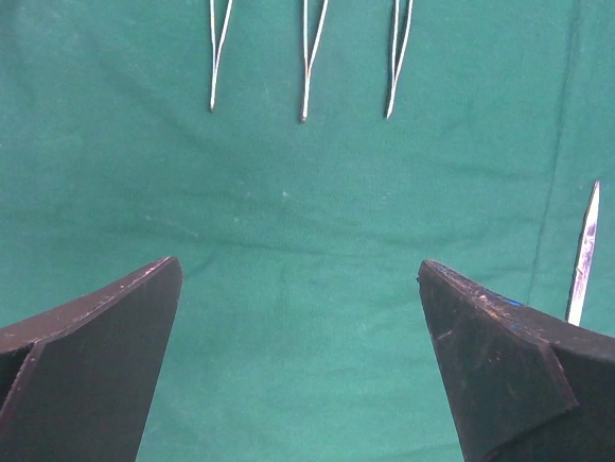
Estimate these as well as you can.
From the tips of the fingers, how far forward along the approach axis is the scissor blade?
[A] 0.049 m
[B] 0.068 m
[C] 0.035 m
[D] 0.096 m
[D]
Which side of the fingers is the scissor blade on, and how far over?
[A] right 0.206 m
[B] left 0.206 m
[A]
